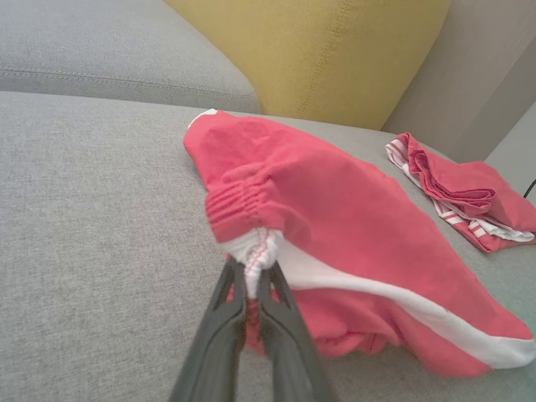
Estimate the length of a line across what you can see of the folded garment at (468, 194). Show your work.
Physical span ≈ 19.5 cm
Edges: (403, 133), (522, 244)
Apparent span = √((522 − 403)² + (244 − 133)²) = 163 px
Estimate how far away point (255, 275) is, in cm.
9.3
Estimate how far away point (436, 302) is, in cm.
16.3
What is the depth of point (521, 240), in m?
0.350
